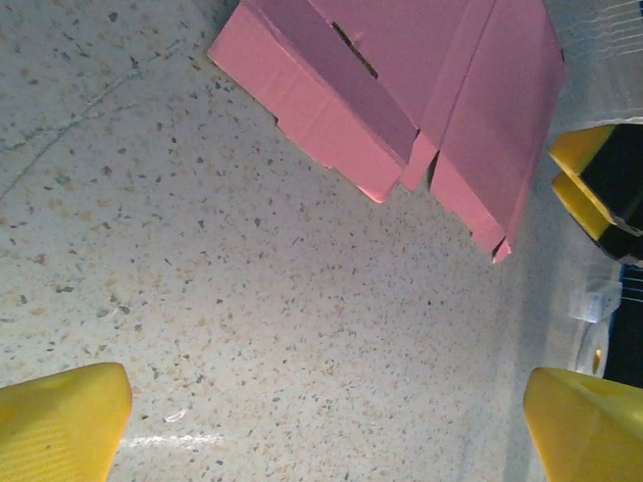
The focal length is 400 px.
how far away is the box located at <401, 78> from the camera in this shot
About 24.1 centimetres from the camera.
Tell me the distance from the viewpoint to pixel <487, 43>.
Estimated at 30.4 centimetres.
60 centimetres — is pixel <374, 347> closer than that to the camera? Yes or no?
yes
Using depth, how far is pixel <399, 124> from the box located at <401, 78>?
2.9 centimetres
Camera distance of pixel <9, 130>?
That's 12.2 centimetres.
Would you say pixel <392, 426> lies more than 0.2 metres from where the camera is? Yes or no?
yes
